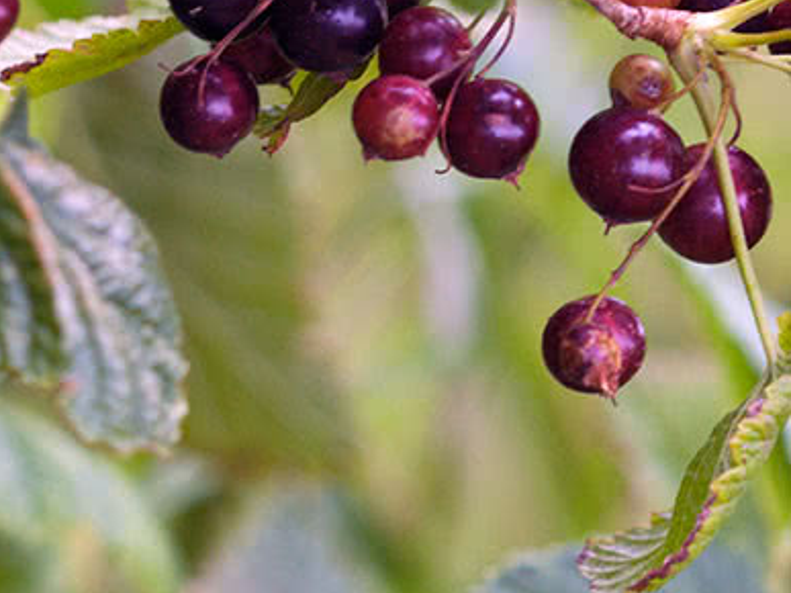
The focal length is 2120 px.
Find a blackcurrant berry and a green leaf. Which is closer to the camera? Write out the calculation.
Blackcurrant berry: at (708, 209), depth ≈ 21.1 cm
Green leaf: at (50, 283), depth ≈ 18.6 cm
Compare the depths: 18.6 < 21.1
Closer: green leaf
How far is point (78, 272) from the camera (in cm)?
18.7
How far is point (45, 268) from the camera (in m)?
0.186
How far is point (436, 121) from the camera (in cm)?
20.7
